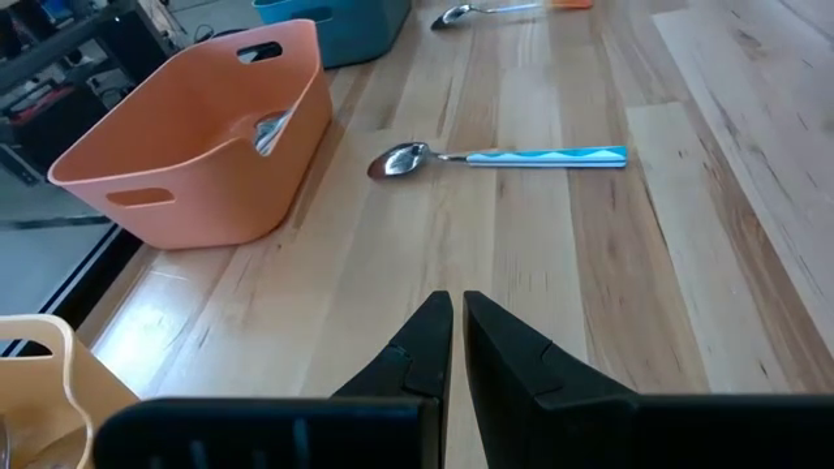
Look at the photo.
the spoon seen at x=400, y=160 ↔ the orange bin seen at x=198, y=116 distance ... 218 millimeters
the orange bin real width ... 205 millimeters
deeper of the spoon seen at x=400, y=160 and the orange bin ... the orange bin
